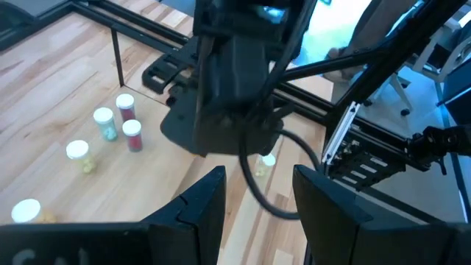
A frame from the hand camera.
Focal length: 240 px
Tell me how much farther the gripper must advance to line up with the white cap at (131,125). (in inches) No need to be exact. 10 inches
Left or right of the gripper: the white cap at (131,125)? left
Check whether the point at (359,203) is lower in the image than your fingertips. yes
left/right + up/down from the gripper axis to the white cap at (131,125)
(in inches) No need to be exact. left: 7 inches, down: 2 inches
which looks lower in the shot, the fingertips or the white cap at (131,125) the fingertips
